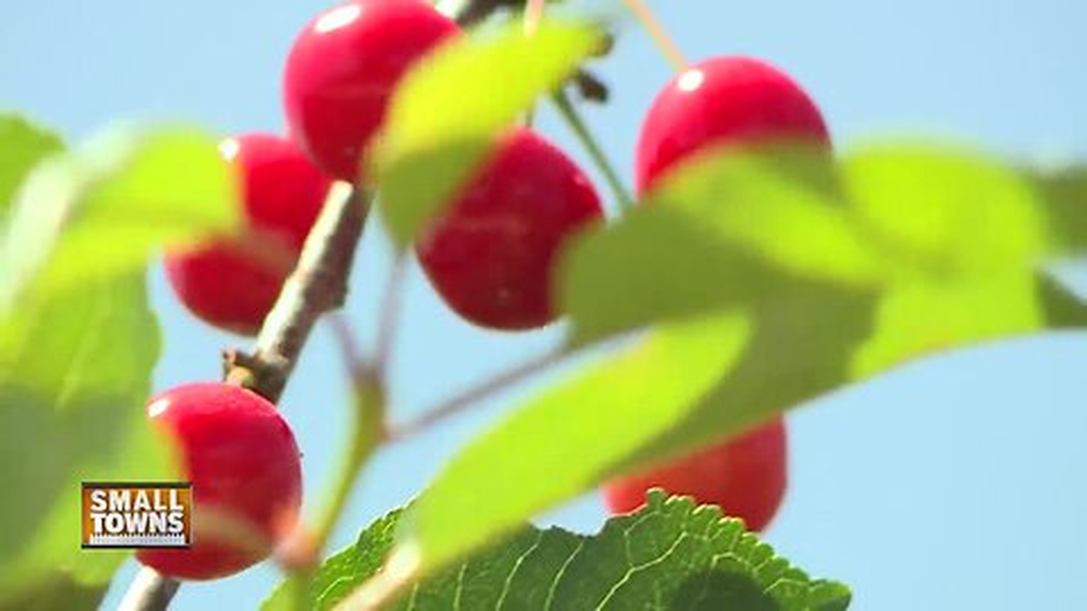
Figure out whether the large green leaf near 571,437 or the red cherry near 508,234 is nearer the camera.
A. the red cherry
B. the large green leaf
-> B. the large green leaf
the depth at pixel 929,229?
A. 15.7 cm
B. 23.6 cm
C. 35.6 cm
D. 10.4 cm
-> B. 23.6 cm
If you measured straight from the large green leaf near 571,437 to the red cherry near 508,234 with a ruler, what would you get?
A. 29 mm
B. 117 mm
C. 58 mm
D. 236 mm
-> B. 117 mm
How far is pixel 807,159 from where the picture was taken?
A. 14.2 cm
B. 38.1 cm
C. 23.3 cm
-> C. 23.3 cm
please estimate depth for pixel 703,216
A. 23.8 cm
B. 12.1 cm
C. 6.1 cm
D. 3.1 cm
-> A. 23.8 cm
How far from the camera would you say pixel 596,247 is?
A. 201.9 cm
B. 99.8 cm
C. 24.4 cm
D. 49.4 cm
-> C. 24.4 cm
